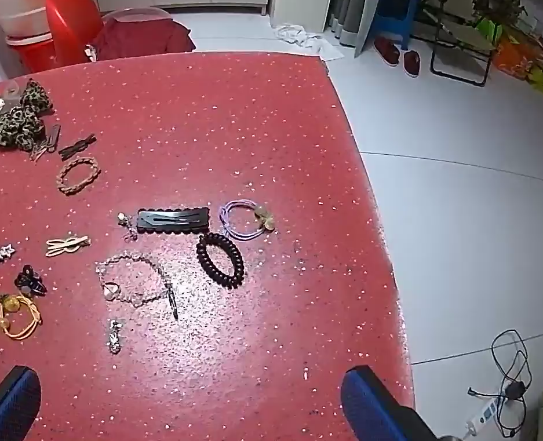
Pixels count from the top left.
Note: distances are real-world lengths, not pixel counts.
Straight-line distance, pixel (140, 0) to pixel (69, 115): 145.7 centimeters.
From the viewpoint of this photo, pixel (69, 115) is 45.6 centimeters away.
Along the camera's viewing axis, pixel (36, 59) is 104.6 centimeters out.
